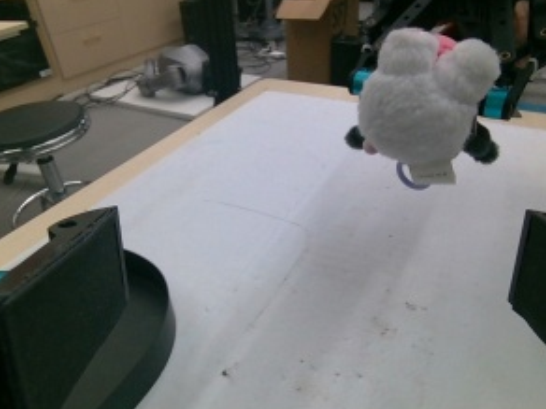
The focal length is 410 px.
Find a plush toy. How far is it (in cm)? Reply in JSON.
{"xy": [429, 84], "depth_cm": 15.6}
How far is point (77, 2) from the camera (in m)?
2.599
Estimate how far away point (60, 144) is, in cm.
110.5
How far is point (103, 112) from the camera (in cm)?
239.6
